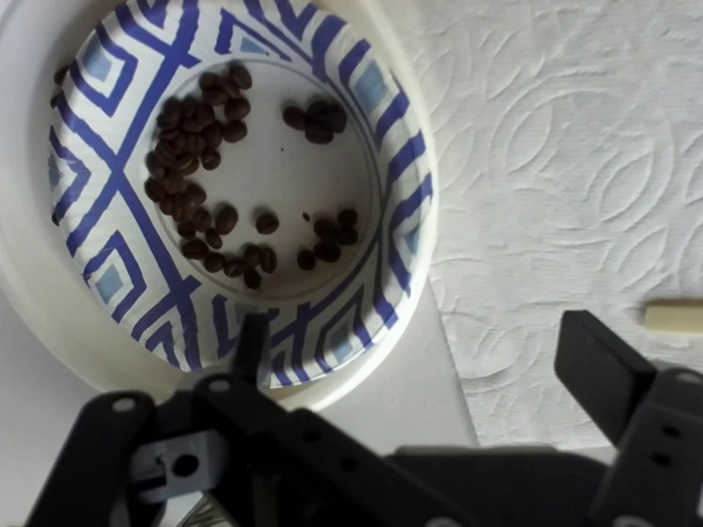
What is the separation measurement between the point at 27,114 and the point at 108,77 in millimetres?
77

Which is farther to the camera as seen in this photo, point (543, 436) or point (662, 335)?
point (543, 436)

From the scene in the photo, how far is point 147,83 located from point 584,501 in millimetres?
199

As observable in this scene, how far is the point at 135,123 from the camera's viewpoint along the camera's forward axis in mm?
218

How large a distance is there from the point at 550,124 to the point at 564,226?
0.120ft

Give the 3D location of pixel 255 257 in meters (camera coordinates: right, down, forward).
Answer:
(-0.042, -0.003, 0.236)

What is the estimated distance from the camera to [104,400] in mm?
104

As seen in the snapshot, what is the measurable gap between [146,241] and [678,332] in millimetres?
214

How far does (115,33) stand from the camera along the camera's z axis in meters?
0.182

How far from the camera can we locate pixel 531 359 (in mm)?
219

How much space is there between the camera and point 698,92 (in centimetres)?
17.6

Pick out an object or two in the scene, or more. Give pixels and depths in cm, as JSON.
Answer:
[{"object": "bowl", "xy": [275, 176], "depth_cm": 22.2}, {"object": "plate", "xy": [1, 205], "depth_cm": 25.4}]

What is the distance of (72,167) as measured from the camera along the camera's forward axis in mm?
210

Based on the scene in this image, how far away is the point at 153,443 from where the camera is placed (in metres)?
0.103

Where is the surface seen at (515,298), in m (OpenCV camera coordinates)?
(0.063, 0.014, 0.213)

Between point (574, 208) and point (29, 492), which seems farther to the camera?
point (29, 492)

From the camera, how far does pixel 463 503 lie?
8.4 centimetres
